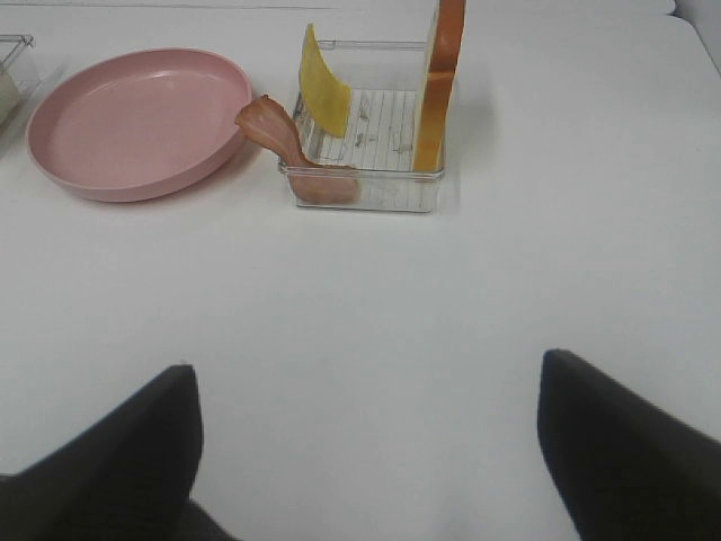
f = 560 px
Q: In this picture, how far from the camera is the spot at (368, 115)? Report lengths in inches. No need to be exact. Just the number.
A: 22
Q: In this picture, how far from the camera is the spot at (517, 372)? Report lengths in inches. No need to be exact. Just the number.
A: 15
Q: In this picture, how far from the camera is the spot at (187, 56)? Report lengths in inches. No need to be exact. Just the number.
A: 23
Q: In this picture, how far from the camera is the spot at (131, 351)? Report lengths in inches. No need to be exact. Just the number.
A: 16
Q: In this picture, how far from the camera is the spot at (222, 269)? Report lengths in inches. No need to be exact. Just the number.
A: 17
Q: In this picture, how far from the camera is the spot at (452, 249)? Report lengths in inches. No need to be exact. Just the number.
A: 17
